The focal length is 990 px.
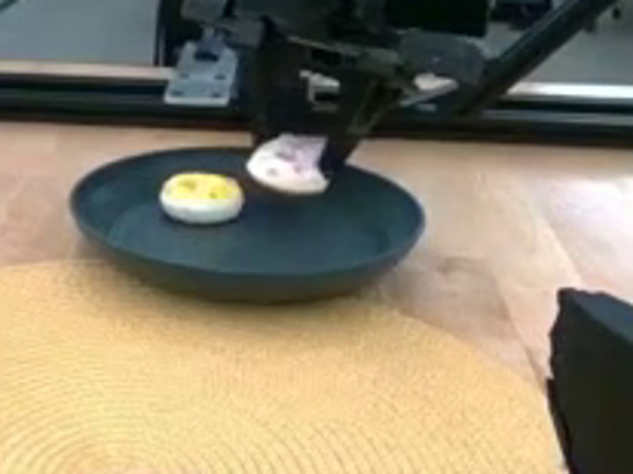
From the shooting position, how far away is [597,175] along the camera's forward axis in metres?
0.71

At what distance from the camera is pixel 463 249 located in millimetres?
589

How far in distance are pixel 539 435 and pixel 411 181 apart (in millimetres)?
283

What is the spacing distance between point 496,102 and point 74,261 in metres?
0.41

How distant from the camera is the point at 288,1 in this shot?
0.53m

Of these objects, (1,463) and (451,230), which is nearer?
(1,463)

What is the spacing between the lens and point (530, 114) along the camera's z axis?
31.05 inches

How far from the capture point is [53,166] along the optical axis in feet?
2.18

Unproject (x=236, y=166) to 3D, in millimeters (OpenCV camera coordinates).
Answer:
(-53, -46, 639)

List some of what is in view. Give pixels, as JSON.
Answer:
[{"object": "plate", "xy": [246, 249]}]

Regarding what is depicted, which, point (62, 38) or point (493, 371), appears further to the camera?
point (62, 38)

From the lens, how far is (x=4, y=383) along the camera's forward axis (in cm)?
42.5

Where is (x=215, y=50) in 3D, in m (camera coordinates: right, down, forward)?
(-0.089, -0.162, 0.849)

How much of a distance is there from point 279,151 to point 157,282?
0.15 metres

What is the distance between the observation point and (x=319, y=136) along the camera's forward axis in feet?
2.06

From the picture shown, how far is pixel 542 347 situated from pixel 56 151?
1.225ft

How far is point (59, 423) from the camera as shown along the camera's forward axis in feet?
1.32

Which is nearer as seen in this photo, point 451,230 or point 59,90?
point 451,230
